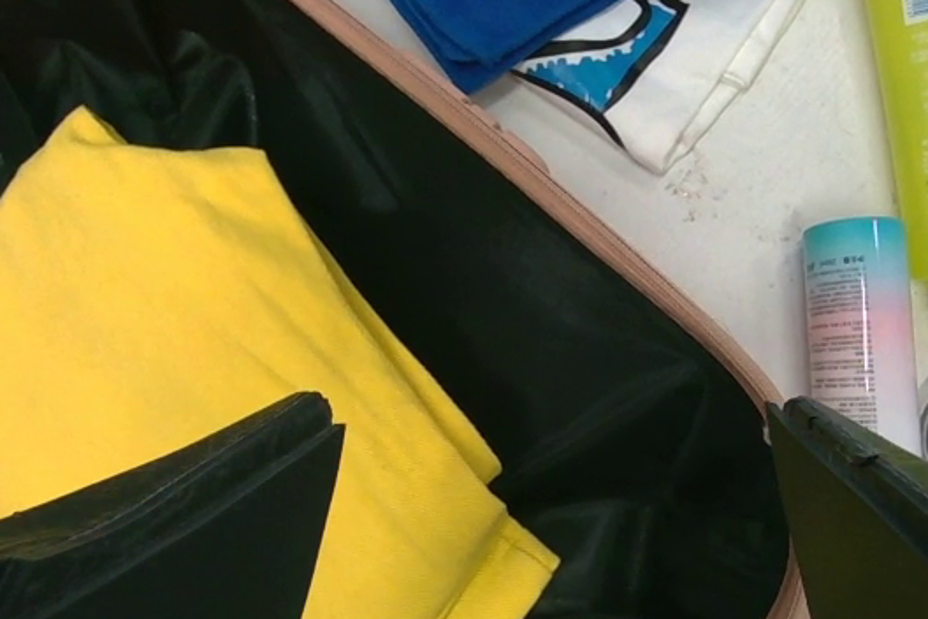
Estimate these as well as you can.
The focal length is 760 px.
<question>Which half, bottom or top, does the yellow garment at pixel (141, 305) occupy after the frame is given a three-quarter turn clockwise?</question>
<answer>bottom</answer>
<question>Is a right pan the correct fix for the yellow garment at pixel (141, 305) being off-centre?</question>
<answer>no</answer>
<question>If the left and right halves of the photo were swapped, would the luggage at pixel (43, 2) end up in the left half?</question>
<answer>no</answer>
